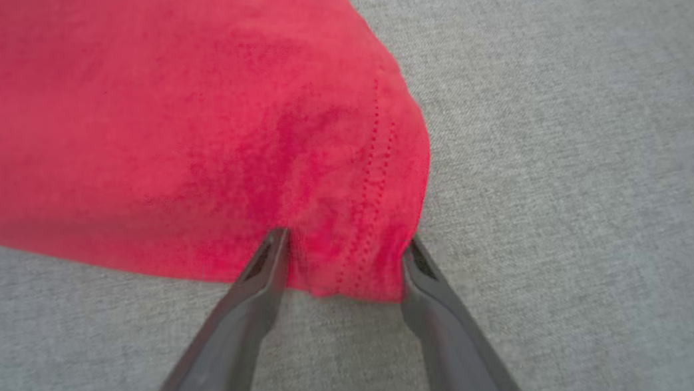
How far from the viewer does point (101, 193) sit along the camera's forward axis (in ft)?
0.351

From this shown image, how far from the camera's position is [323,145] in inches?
4.20

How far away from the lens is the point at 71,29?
125mm

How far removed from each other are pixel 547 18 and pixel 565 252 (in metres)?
0.100

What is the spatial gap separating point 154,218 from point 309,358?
68mm

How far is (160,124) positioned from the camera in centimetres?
11.5

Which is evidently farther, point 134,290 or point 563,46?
point 563,46

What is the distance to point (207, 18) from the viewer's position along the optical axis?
121 mm

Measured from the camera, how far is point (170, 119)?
4.54 inches

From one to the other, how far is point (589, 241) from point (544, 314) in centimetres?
2.8

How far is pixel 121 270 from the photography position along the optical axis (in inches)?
4.18

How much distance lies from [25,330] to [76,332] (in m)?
0.019

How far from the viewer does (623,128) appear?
11.2cm

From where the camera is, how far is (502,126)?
11.5 centimetres

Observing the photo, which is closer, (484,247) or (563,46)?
(484,247)

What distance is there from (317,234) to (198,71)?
72 millimetres

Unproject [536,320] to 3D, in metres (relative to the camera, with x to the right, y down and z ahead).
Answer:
(0.057, 0.037, 0.092)

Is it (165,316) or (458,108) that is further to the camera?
(458,108)

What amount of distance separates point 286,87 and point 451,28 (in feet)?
0.245

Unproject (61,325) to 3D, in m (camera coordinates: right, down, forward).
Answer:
(-0.093, 0.042, 0.100)

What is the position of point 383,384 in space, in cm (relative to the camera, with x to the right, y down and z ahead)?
(1.1, 5.5, 8.9)
